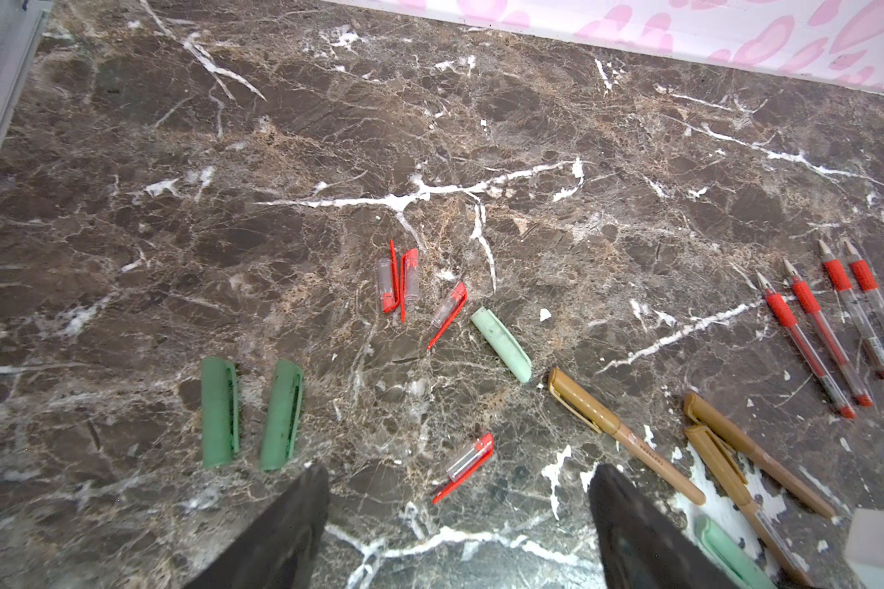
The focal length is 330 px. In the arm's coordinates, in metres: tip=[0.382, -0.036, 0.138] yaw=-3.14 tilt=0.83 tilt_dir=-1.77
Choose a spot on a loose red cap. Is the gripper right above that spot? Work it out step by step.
Loose red cap: pixel (466, 464)
Spot straight below the gripper: (418, 446)
Gap right in the picture ≈ 0.031 m
Gap up in the picture ≈ -0.010 m
Picture right, in the arm's axes = (cos(yaw), sin(yaw)) = (cos(-3.14), sin(-3.14)) = (-1.000, -0.002)
Picture up, in the arm's axes = (-sin(yaw), cos(yaw)) = (0.002, -1.000)
Move = gap right × picture right + gap up × picture up = 0.031 × (-1.000, -0.002) + (-0.010) × (0.002, -1.000) = (-0.031, 0.010) m
Goal = tip + move = (0.382, -0.036) + (-0.031, 0.010) = (0.351, -0.026) m
Length of the move = √((-0.031)² + 0.010²) = 0.033 m
Lined up (within 0.02 m)? 0.033 ≥ 0.02, so no
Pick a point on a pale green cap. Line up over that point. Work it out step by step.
Pale green cap: pixel (500, 344)
Spot straight below the gripper: (418, 446)
Gap right in the picture ≈ 0.054 m
Gap up in the picture ≈ 0.063 m
Picture right, in the arm's axes = (cos(yaw), sin(yaw)) = (cos(-3.14), sin(-3.14)) = (-1.000, -0.002)
Picture up, in the arm's axes = (-sin(yaw), cos(yaw)) = (0.002, -1.000)
Move = gap right × picture right + gap up × picture up = 0.054 × (-1.000, -0.002) + 0.063 × (0.002, -1.000) = (-0.054, -0.063) m
Goal = tip + move = (0.382, -0.036) + (-0.054, -0.063) = (0.328, -0.099) m
Length of the move = √((-0.054)² + (-0.063)²) = 0.083 m
Lined up before the move (within 0.02 m)? 0.083 ≥ 0.02, so no
